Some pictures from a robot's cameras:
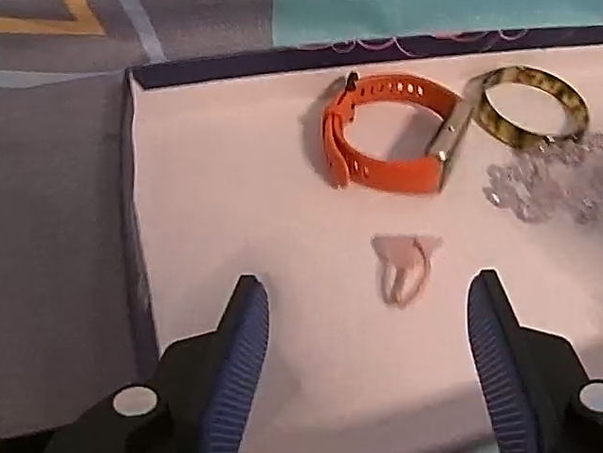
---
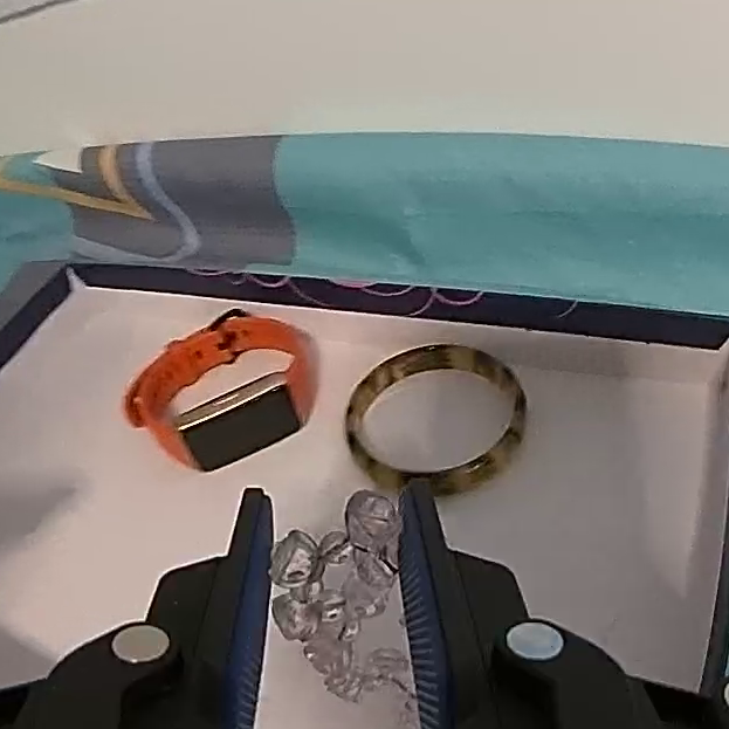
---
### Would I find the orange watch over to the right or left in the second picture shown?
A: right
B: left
B: left

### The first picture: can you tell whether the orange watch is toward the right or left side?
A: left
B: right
B: right

